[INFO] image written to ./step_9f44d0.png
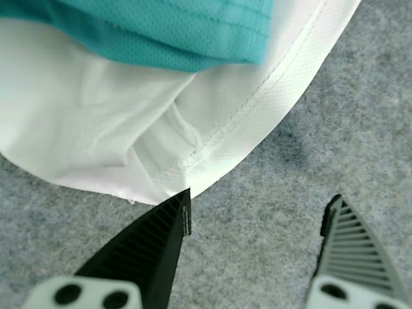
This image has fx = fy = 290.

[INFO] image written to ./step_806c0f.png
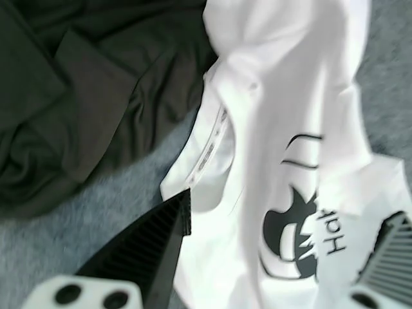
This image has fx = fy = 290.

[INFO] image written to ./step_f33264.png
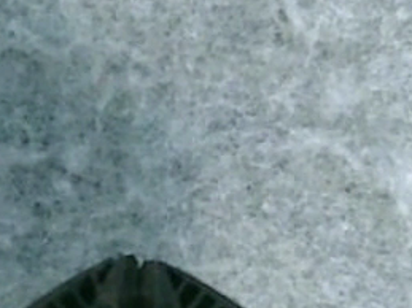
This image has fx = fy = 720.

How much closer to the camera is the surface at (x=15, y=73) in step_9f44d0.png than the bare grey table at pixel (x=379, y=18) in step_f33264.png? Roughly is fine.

4 cm.

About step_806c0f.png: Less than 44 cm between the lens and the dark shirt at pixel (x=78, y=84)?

Yes.

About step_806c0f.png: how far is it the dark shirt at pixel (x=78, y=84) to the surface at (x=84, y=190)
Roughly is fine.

Roughly 9 cm.

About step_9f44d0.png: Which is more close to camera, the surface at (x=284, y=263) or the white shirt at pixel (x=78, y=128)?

The white shirt at pixel (x=78, y=128).

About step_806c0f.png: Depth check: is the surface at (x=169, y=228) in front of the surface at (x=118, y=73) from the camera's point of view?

Yes.

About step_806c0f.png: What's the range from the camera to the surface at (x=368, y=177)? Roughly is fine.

Roughly 25 cm.

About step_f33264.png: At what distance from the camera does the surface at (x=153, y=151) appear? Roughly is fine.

Roughly 14 cm.

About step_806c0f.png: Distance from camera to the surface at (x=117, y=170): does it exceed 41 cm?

No.

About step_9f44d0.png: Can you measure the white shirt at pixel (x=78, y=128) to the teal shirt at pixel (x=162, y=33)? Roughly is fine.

Roughly 4 cm.

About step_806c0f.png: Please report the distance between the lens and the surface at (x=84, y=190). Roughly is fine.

Roughly 24 cm.

